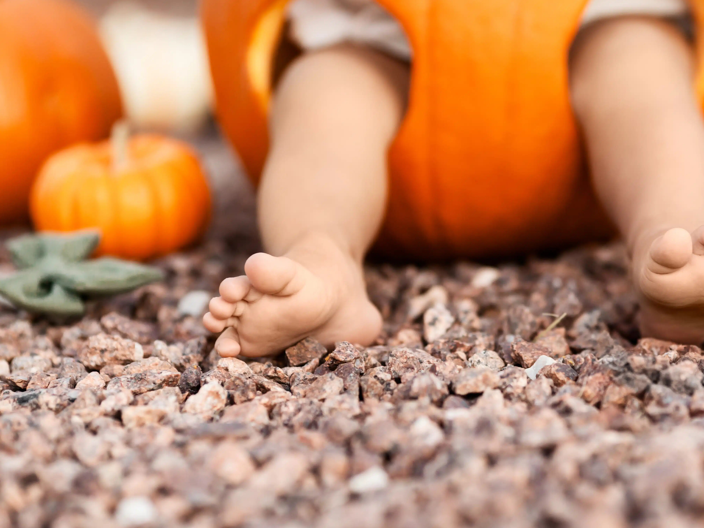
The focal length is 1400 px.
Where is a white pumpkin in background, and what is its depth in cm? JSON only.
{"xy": [159, 67], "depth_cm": 129.6}
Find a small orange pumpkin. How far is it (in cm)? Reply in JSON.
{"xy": [125, 193], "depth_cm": 86.7}
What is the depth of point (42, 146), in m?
0.96
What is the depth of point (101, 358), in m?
0.70
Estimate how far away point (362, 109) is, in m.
0.77
